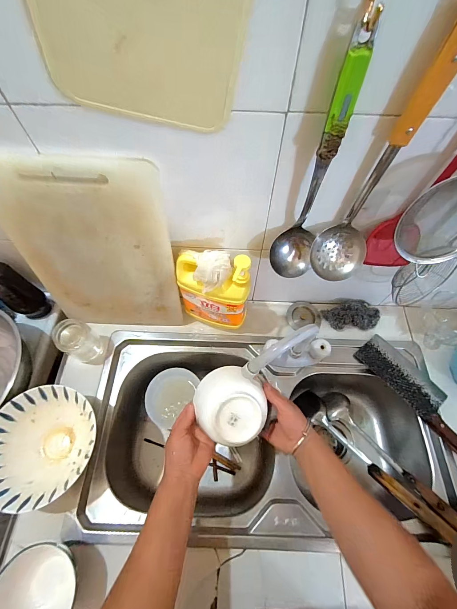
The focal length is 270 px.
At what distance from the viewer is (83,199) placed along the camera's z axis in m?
0.413

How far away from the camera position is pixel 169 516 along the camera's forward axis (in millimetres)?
375

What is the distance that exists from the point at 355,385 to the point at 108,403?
63.8 centimetres

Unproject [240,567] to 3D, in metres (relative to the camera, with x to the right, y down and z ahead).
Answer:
(0.027, 0.610, 0.631)

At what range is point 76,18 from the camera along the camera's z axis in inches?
9.80

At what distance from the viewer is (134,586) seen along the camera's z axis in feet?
1.037

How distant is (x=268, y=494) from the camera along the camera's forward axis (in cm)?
52.9

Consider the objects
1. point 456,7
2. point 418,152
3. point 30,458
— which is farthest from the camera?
point 30,458

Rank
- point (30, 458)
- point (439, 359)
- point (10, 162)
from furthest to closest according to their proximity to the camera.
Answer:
1. point (439, 359)
2. point (30, 458)
3. point (10, 162)

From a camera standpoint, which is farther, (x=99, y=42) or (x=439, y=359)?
(x=439, y=359)

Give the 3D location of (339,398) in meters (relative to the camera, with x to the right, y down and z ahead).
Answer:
(0.285, 0.240, 0.696)

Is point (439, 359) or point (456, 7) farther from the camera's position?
point (439, 359)

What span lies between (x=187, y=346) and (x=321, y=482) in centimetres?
39.7

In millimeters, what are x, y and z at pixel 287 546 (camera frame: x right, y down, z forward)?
(104, 423, 477)

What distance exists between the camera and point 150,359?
677 millimetres

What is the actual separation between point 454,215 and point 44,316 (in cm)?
91.0

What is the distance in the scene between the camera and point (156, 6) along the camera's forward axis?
24.3cm

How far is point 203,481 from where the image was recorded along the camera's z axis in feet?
2.191

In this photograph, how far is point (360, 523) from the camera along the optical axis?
353 mm

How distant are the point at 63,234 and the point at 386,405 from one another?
2.707 ft

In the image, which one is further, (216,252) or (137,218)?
(216,252)

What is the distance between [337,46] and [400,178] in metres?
0.202

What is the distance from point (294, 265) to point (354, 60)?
293mm
